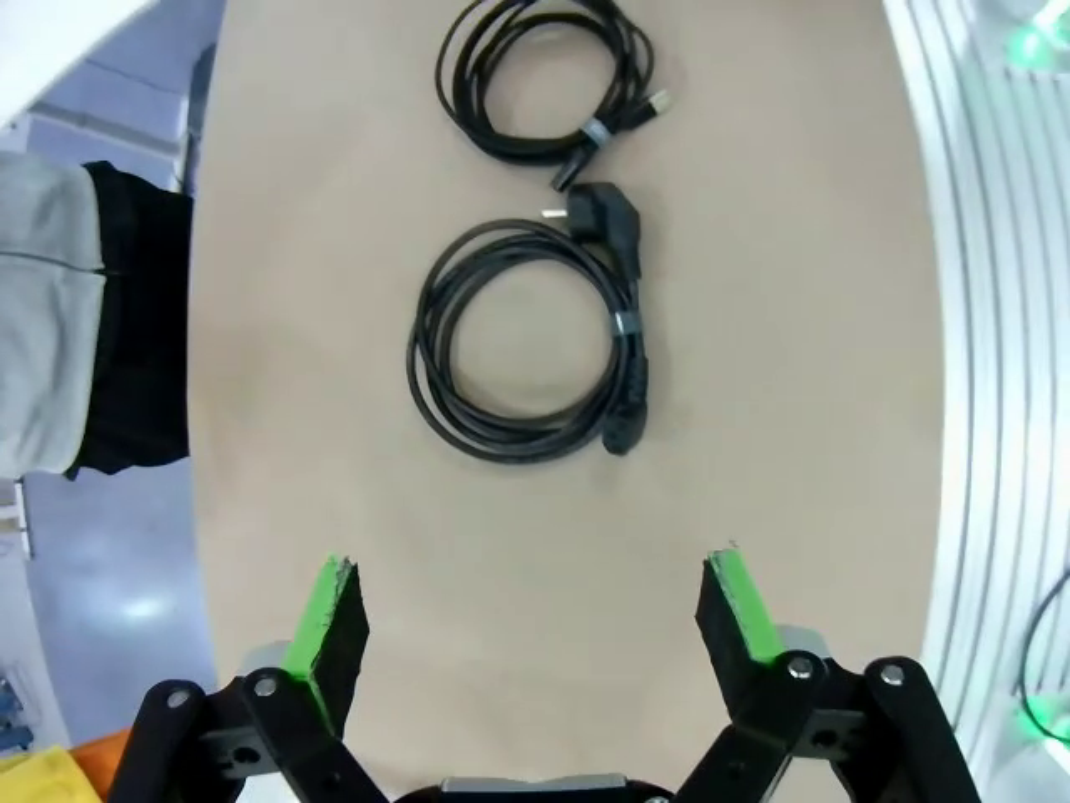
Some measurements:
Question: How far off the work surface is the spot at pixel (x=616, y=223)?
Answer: 1.0 in.

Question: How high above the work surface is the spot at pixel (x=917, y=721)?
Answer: 10.9 in.

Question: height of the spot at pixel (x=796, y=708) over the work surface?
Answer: 10.9 in.

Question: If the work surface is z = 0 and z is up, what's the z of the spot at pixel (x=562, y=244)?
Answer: 0.7 in.

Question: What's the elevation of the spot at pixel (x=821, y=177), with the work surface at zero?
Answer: 0.0 in.

